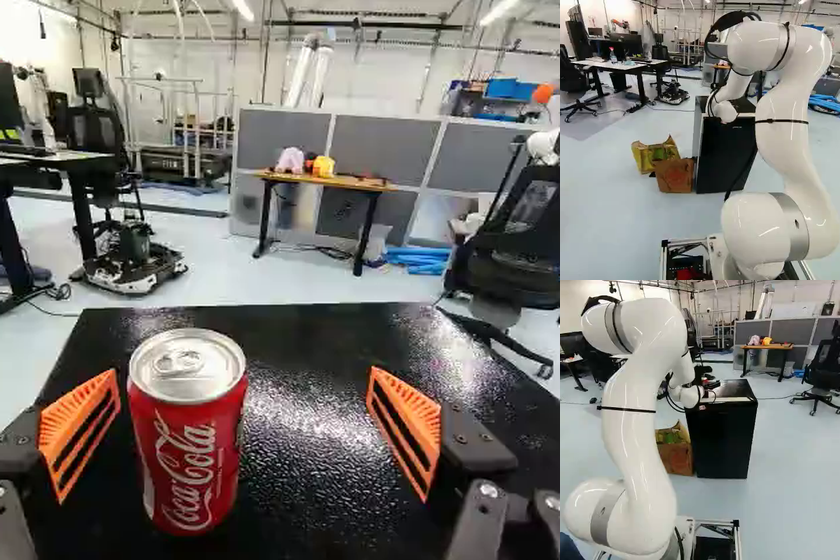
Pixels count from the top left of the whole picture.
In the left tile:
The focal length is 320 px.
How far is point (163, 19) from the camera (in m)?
6.11
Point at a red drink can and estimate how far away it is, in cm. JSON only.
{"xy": [189, 434], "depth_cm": 14.7}
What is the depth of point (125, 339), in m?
0.35
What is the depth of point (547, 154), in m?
1.75
